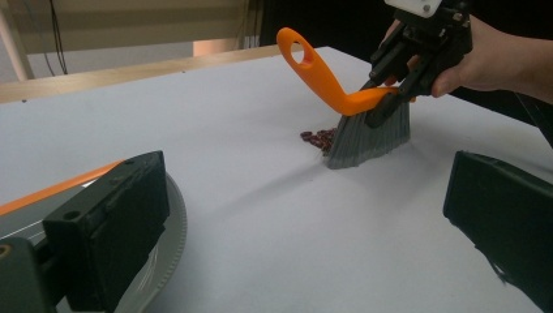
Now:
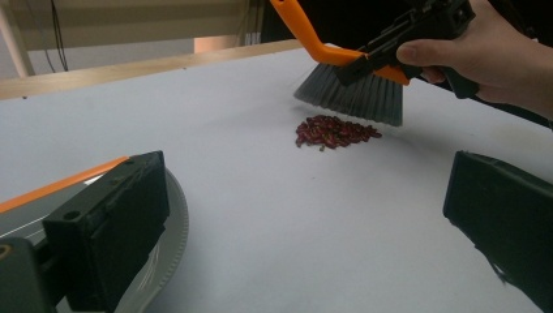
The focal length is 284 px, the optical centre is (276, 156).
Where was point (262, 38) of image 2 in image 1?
[261, 41]
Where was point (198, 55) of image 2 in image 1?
[197, 58]
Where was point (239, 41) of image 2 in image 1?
[238, 44]
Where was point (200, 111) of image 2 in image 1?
[199, 114]
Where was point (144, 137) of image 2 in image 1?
[143, 140]
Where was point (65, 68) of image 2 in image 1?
[65, 71]
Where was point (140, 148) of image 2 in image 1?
[139, 151]
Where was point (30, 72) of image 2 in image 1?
[29, 75]
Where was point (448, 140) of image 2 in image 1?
[445, 142]
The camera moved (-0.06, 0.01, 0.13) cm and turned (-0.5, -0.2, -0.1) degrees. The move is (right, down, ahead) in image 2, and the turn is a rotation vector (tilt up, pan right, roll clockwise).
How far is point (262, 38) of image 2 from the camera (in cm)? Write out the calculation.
Match in image 1: (261, 41)
Lens distortion: small
Corrected for the turn = (261, 41) rotated by (0.5, 0.2, 0.1) degrees = (262, 38)
Shift in x = 262 − 262 = 0 px, too small to triangulate
Estimated depth ≈ 160.9 cm
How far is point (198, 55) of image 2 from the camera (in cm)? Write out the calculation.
Match in image 1: (197, 58)
Lens distortion: small
Corrected for the turn = (197, 58) rotated by (0.5, 0.2, 0.1) degrees = (198, 55)
Shift in x = 198 − 198 = 0 px, too small to triangulate
Estimated depth ≈ 53.9 cm
